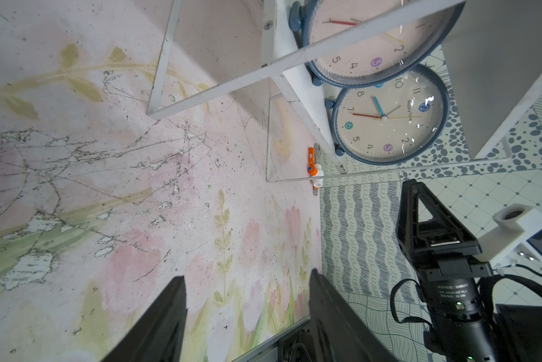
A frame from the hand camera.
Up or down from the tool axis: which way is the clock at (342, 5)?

up

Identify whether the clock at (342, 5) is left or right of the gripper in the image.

right

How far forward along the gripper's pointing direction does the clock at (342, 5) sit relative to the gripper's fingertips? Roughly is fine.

6 inches

